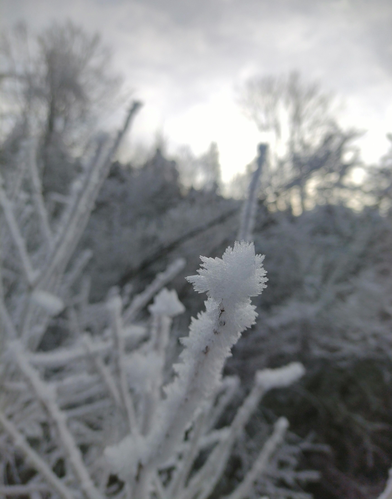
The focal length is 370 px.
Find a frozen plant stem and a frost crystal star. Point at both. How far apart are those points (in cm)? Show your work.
Frozen plant stem: at (197, 359), depth ≈ 9.9 cm
Frost crystal star: at (231, 275), depth ≈ 8.0 cm
Difference across the image ≈ 2.5 cm
Depth difference = 9.9 - 8.0 = 1.9 cm
Total distance = √(difference across the image² + depth difference²) = √(2.5² + 1.9²) = 3.1 cm
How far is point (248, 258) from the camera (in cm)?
7.9
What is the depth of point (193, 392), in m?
0.110
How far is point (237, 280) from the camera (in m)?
0.080
